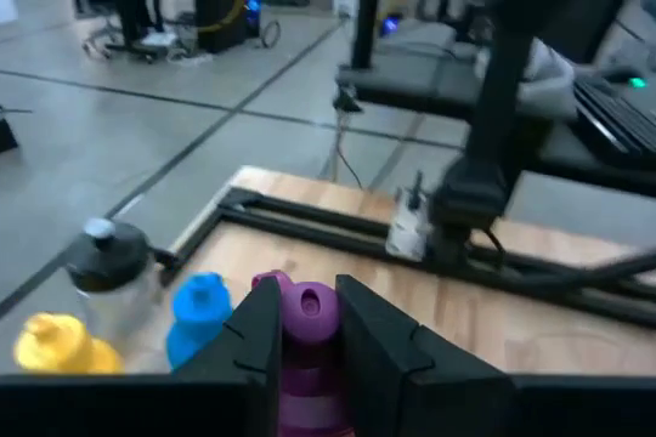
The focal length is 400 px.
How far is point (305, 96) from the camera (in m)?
3.38
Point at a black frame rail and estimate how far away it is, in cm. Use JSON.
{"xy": [601, 290], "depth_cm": 53.9}
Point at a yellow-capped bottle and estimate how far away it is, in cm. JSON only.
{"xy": [56, 346], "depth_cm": 27.5}
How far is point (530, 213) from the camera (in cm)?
201.5
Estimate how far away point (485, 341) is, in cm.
49.1
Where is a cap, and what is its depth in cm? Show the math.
Position in the image: (107, 255)
Endpoints: (66, 255), (150, 255)
Span in pixels = 150 - 66 = 84 px
True span: about 6.5 cm
Distance from the camera = focal length * true span / span in pixels = 400 * 6.5 / 84 = 31.0 cm
